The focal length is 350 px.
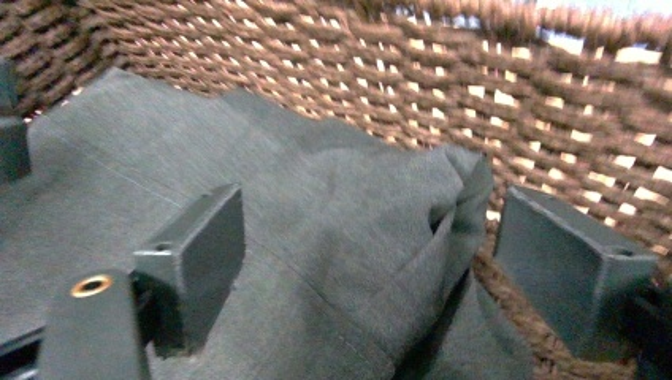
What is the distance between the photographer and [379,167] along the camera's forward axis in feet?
0.447

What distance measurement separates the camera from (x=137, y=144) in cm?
16.8

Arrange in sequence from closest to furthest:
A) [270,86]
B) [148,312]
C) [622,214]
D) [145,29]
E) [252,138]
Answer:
[148,312]
[622,214]
[252,138]
[270,86]
[145,29]

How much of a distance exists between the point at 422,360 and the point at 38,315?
0.448ft

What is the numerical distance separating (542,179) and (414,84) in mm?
69

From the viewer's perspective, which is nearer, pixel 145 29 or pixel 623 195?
pixel 623 195

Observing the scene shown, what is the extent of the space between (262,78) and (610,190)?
0.179 m

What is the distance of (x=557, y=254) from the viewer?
0.074 m

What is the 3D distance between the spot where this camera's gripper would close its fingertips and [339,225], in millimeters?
15

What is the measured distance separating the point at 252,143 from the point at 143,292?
0.127 metres

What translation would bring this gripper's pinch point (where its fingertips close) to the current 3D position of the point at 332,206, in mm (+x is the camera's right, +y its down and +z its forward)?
(-10, 0, 25)

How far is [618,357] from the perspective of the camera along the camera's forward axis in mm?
68

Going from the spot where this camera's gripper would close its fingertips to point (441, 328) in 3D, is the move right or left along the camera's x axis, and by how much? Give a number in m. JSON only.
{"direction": "right", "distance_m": 0.026}

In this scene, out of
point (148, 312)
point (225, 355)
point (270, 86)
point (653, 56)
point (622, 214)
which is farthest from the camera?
point (270, 86)

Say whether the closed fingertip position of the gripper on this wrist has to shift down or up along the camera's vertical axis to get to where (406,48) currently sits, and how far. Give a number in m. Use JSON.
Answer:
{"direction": "up", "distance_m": 0.062}

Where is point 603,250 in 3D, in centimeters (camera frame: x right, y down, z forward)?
(4.9, 1.1, 6.3)

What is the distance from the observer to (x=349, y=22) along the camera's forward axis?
5.54 inches

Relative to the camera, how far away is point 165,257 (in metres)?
0.063

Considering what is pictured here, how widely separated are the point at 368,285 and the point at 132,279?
0.211 ft

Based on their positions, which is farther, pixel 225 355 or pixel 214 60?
pixel 214 60

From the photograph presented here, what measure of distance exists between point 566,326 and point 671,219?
9.5 cm

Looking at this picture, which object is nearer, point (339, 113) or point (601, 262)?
point (601, 262)

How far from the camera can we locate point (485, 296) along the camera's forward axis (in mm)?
126

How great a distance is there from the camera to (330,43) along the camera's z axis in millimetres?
155

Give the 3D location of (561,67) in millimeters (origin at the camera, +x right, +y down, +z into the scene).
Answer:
(73, -39, 110)

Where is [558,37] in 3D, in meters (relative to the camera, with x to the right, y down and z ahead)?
(0.068, -0.046, 0.104)

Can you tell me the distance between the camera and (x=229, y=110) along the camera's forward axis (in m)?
0.193
